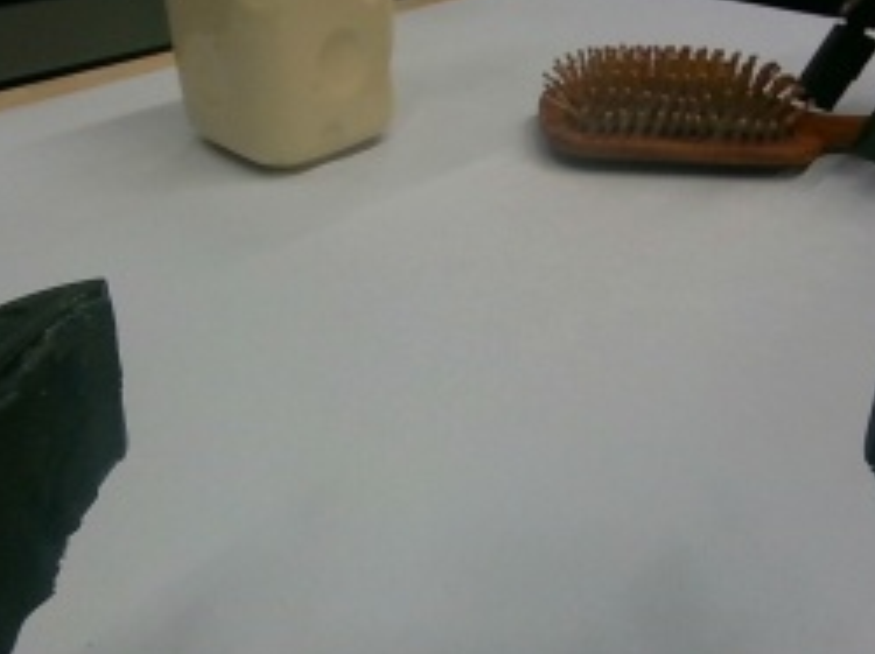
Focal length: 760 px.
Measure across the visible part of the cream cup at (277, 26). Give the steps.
Actual size: about 10.1 cm
Opposite edges: (169, 26), (393, 26)
Size in pixels = 393 - 169 = 224 px
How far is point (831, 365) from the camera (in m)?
0.23
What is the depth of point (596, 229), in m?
0.31
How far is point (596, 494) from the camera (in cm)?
19.2
